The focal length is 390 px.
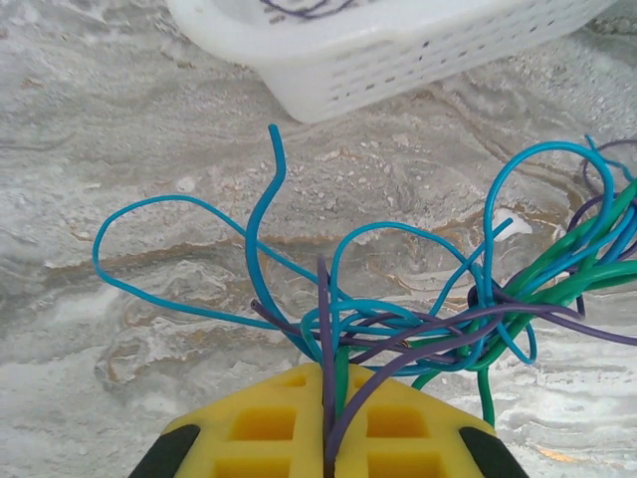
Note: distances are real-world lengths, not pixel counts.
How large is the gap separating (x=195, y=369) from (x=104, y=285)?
68 mm

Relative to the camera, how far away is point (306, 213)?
8.45 inches

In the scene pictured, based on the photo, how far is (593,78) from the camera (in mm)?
235

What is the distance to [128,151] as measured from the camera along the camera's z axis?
228mm

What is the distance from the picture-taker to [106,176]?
0.733ft

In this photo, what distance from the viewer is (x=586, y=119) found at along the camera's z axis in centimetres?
22.7

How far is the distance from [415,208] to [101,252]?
173 millimetres

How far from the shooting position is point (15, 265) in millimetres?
210

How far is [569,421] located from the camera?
183mm

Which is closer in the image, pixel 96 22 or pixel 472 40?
pixel 472 40

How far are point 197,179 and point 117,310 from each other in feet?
0.268

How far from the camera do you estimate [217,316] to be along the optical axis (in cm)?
19.9

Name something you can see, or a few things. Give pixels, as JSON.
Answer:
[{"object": "cables", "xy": [438, 319]}]

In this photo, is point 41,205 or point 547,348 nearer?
point 547,348

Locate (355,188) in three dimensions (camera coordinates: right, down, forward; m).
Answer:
(0.018, -0.028, 0.218)

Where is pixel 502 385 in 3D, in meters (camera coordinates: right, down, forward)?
(0.086, 0.071, 0.187)

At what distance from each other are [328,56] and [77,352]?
18.6 centimetres

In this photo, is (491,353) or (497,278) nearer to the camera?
(491,353)
